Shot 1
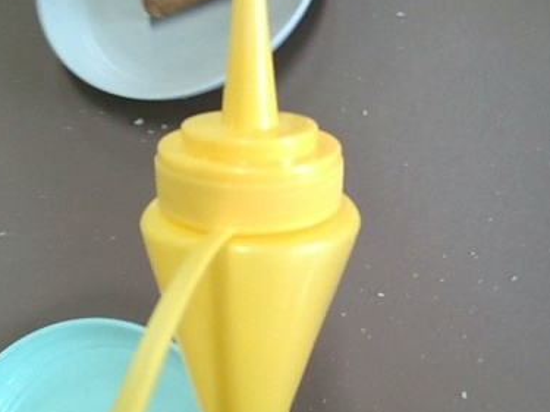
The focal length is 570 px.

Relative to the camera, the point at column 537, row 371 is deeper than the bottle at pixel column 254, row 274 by 7 inches.
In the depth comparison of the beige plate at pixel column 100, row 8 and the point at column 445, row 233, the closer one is the point at column 445, row 233.
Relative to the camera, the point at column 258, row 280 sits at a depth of 4 inches.
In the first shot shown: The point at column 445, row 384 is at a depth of 11 inches.
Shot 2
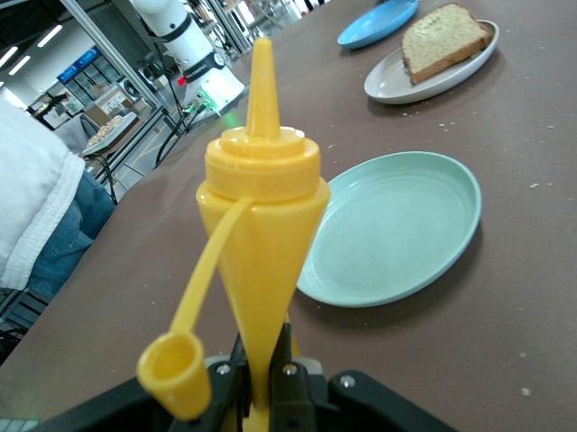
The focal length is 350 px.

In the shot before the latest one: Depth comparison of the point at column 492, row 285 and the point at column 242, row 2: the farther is the point at column 492, row 285.
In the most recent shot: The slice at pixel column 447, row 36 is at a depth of 21 inches.
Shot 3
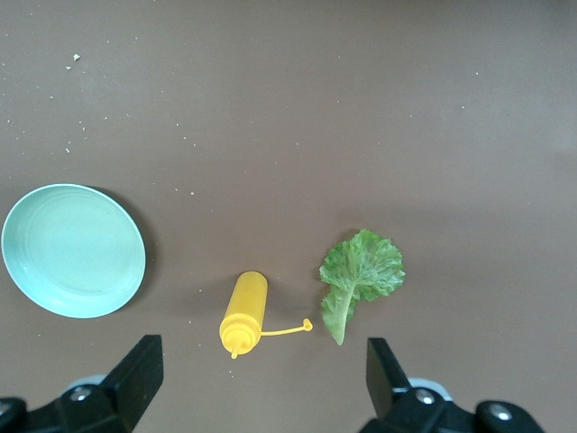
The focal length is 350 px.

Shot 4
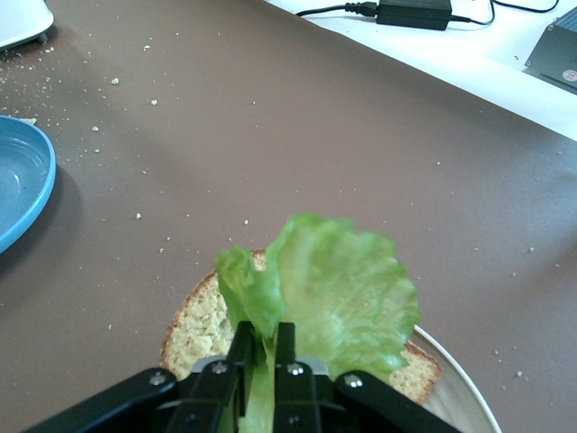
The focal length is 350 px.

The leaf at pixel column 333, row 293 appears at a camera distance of 6 inches.
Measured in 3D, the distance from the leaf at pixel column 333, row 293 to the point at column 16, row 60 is 21 inches.
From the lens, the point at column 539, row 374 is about 9 inches away.
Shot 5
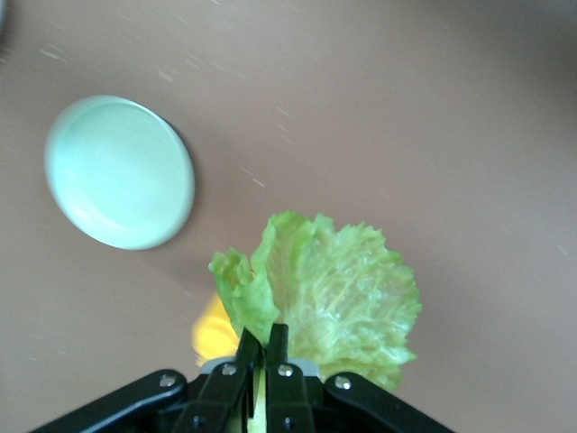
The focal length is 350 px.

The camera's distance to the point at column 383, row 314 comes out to 7 inches.
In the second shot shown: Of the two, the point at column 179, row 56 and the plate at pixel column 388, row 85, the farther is the point at column 179, row 56.
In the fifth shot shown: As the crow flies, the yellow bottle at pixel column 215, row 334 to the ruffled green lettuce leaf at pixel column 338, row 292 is 10 inches.
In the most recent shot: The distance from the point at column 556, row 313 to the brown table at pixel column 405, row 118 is 13 inches.
